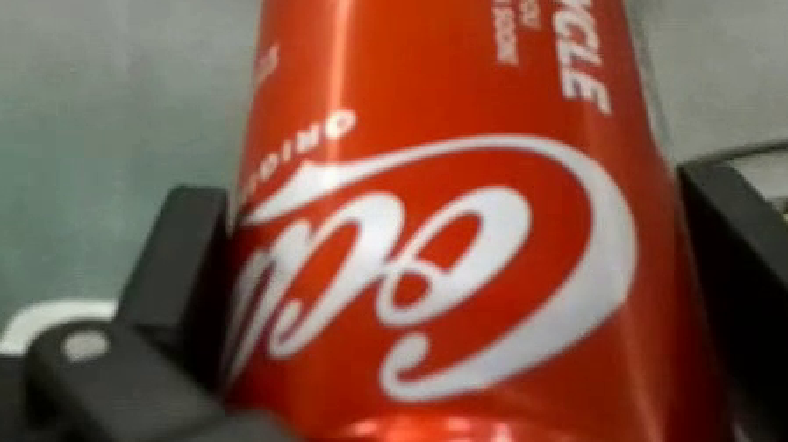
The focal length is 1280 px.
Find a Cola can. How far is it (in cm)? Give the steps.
Position in the image: (451, 27)
Edges: (229, 260), (670, 172)
Span in the image = √((670 − 229)² + (260 − 172)²) = 450 px
Physical span ≈ 5.1 cm
Depth = focal length × physical span / span in the image = 1280 × 5.1 / 450 = 14.5 cm
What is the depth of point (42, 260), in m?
0.252
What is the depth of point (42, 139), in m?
0.234
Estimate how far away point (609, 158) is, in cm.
14.2
